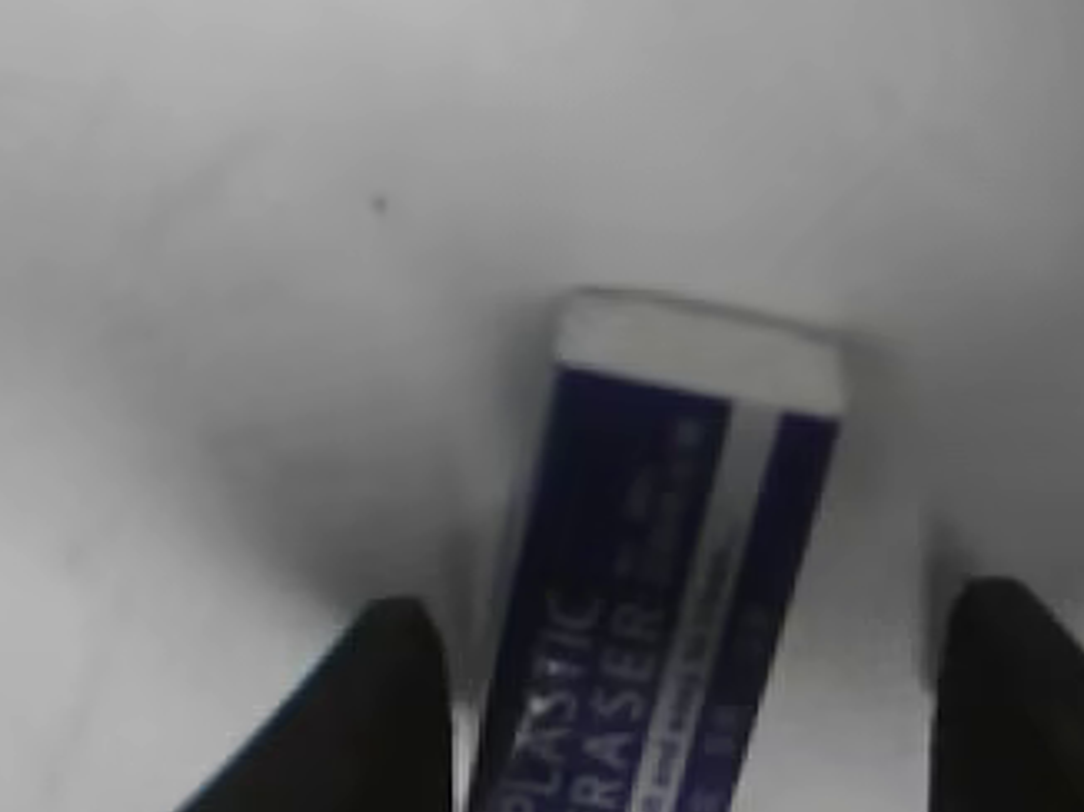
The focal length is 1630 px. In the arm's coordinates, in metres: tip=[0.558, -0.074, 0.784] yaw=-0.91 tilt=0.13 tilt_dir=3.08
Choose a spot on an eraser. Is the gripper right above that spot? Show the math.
Eraser: at (656, 653)
Spot straight below the gripper: (697, 722)
Gap right in the image: about -0.003 m
Gap up in the image: about 0.011 m
Image right, in the arm's axes = (cos(yaw), sin(yaw)) = (cos(-0.91), sin(-0.91)) = (0.614, -0.790)
Image up, in the arm's axes = (-sin(yaw), cos(yaw)) = (0.790, 0.614)
Move = gap right * image right + gap up * image up = -0.003 * (0.614, -0.790) + 0.011 * (0.790, 0.614) = (0.007, 0.009) m
Target = tip + move = (0.558, -0.074) + (0.007, 0.009) = (0.565, -0.065) m
Length of the move = sqrt(0.007^2 + 0.009^2) = 0.011 m
Lined up (within 0.02 m)? 0.011 < 0.02, so yes
